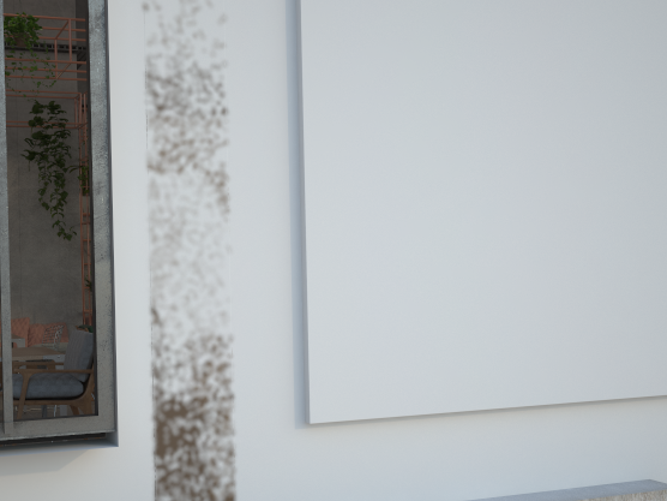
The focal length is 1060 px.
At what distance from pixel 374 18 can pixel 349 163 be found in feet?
2.63

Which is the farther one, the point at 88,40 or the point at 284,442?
the point at 284,442

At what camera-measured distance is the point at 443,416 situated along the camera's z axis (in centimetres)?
597

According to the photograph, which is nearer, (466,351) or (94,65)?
(94,65)

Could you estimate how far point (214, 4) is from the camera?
550 centimetres

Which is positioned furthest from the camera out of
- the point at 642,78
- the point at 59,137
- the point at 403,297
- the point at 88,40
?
the point at 59,137

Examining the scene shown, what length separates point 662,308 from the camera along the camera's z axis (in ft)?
21.3

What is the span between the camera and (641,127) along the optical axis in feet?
21.2

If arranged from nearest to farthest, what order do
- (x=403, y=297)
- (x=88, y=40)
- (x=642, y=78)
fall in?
(x=88, y=40) → (x=403, y=297) → (x=642, y=78)

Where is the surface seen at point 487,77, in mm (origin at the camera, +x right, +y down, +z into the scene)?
(869, -973, 6056)

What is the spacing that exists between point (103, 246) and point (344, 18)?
182 centimetres

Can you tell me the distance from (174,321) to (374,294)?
1100 mm

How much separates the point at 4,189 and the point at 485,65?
9.12 ft

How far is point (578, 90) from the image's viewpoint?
630 centimetres

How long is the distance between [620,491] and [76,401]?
3574 mm

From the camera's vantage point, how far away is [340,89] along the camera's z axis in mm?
5690

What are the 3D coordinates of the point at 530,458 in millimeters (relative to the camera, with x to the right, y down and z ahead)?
(1150, 1210, 6197)

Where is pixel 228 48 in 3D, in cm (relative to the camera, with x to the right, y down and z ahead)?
(-54, -104, 553)

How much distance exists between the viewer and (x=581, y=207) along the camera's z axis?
629 cm

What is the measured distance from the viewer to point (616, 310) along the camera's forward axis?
6.37 metres

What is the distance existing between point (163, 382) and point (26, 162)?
10.2 metres

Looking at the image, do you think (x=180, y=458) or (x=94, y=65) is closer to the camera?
(x=94, y=65)

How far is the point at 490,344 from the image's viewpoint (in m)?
6.02
